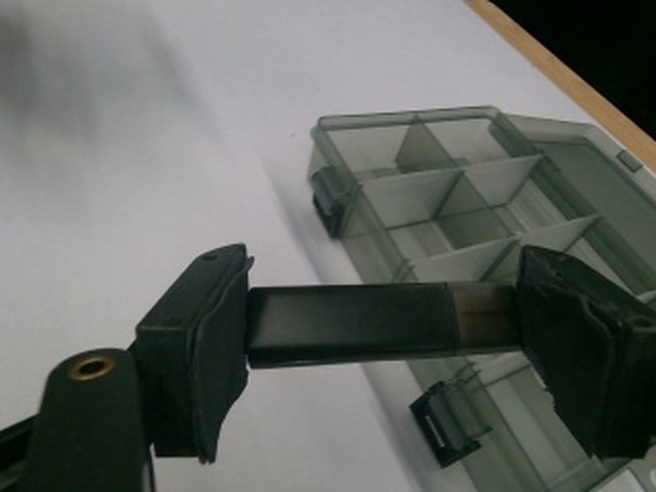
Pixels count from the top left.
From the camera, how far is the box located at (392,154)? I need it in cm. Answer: about 27.9 cm
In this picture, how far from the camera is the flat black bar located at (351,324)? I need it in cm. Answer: about 8.4 cm
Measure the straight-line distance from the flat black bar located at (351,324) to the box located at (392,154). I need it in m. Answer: about 0.211 m
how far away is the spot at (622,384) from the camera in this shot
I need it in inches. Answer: about 2.4 in
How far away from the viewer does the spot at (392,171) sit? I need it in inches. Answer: about 11.2 in
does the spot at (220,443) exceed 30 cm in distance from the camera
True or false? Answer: false
